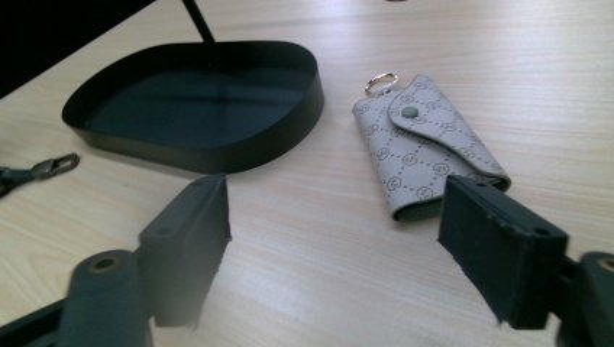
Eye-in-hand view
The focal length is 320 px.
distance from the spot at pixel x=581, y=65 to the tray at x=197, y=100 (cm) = 33.5
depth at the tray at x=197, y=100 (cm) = 33.0
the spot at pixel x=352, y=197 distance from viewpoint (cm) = 20.4
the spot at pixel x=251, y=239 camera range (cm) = 20.1
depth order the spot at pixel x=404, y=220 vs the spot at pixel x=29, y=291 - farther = spot at pixel x=29, y=291
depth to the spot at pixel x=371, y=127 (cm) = 21.5
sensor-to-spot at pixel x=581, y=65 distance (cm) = 23.6
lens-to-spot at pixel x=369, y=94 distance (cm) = 26.8
